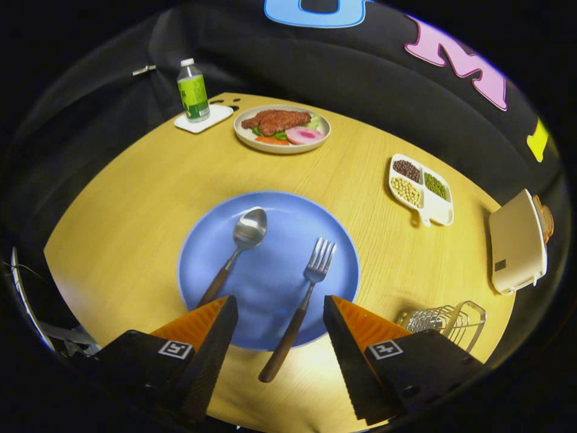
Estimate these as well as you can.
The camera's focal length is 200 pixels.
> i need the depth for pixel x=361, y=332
As far as I can tell, pixel x=361, y=332 is 8.5 cm from the camera.
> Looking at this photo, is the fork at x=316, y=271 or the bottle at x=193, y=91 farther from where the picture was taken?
Looking at the fork at x=316, y=271 and the bottle at x=193, y=91, the one further back is the bottle.
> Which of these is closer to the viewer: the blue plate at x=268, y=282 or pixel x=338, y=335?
Measured from the camera, the closer of the blue plate at x=268, y=282 and pixel x=338, y=335 is pixel x=338, y=335.
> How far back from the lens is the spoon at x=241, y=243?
From where the picture was taken, the spoon at x=241, y=243 is about 22.5 cm away.
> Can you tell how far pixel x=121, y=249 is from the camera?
The image puts pixel x=121, y=249 at a depth of 20.7 cm.
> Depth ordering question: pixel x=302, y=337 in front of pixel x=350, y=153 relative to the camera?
Yep
